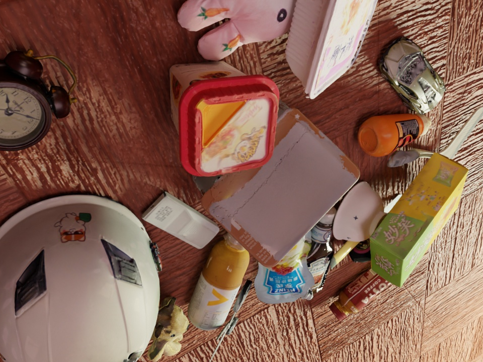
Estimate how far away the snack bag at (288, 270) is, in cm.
81.5
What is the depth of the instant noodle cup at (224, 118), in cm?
54.5
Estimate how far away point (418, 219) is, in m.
0.806
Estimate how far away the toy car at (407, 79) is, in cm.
73.7
